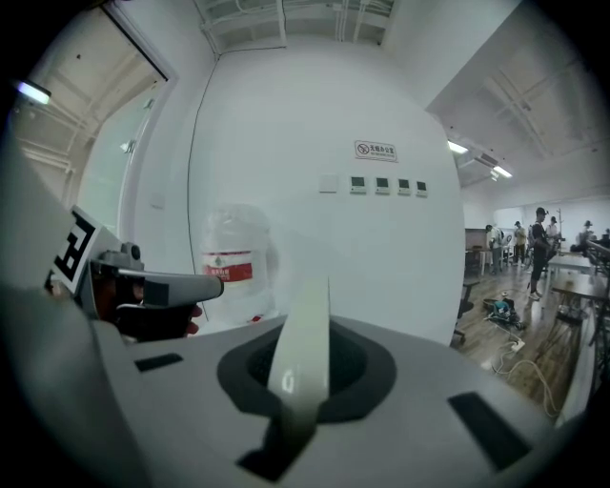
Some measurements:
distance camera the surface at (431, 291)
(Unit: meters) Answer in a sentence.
The distance from the camera to the surface at (431, 291) is 0.685 meters.
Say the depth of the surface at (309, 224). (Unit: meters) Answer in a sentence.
In this image, the depth of the surface at (309, 224) is roughly 0.670 meters.
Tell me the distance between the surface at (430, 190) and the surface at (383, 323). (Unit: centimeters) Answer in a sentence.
The actual distance between the surface at (430, 190) and the surface at (383, 323) is close to 81.2 centimeters.
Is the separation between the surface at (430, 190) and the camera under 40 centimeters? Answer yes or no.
no
